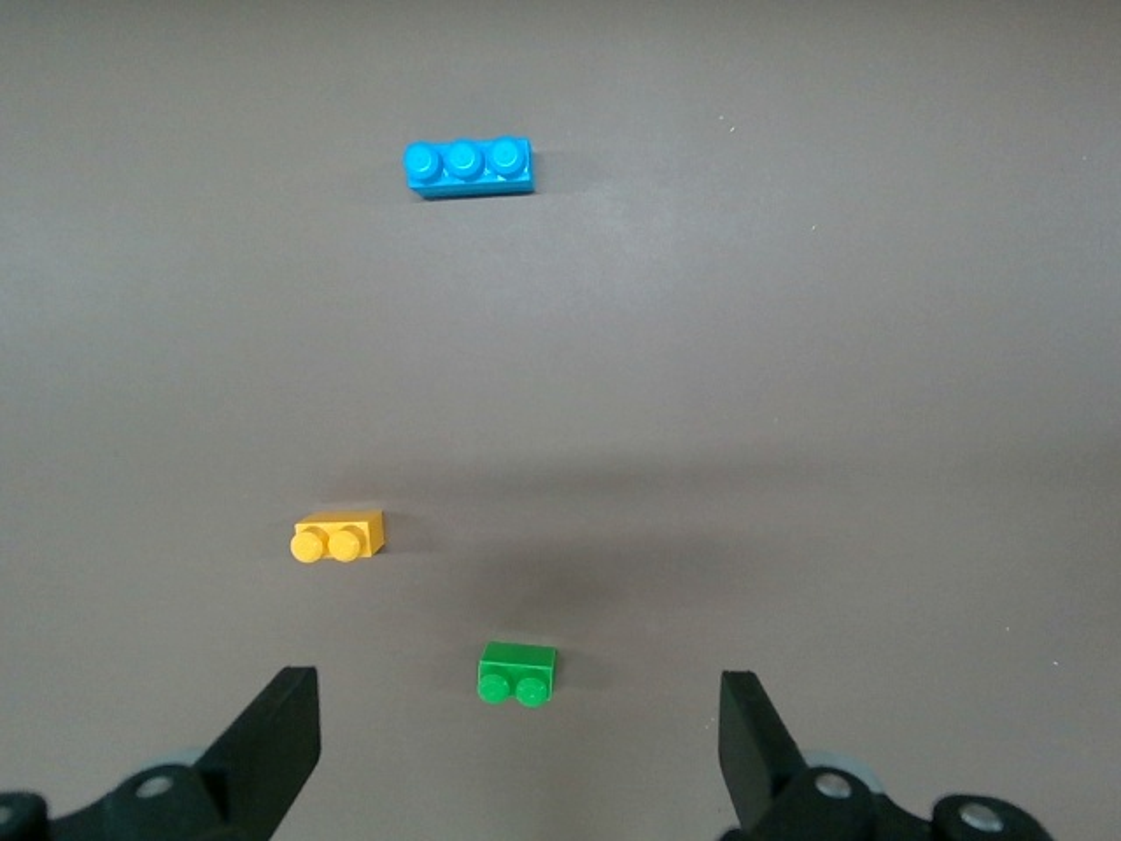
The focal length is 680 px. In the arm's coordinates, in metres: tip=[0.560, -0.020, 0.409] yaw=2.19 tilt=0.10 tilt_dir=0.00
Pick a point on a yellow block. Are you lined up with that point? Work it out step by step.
Yellow block: pixel (344, 535)
Going straight down, the gripper lands at: (583, 417)
Offset right in the image ≈ -0.193 m
Offset up in the image ≈ -0.086 m
Image right, in the arm's axes = (cos(yaw), sin(yaw)) = (cos(2.19), sin(2.19)) = (-0.580, 0.814)
Image up, in the arm's axes = (-sin(yaw), cos(yaw)) = (-0.814, -0.580)
Move = offset right · image right + offset up · image up = -0.193 · (-0.580, 0.814) + (-0.086) · (-0.814, -0.580) = (0.182, -0.107) m
New position = tip + move = (0.560, -0.020) + (0.182, -0.107) = (0.742, -0.127) m
Length of the move = √(0.182² + (-0.107)²) = 0.211 m
Lined up (within 0.02 m)? 0.211 ≥ 0.02, so no
